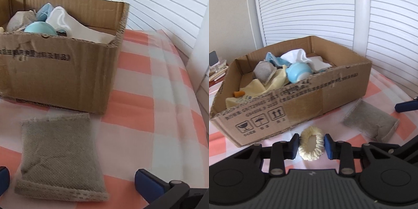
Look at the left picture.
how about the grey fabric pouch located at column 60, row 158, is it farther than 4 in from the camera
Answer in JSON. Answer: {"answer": true}
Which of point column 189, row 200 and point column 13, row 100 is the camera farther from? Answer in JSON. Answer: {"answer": "point column 13, row 100"}
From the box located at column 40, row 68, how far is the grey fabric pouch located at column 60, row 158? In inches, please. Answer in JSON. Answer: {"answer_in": 3.1}
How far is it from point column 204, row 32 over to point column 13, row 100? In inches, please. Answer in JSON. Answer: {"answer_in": 12.2}
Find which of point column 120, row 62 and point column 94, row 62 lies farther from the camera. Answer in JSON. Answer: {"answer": "point column 120, row 62"}
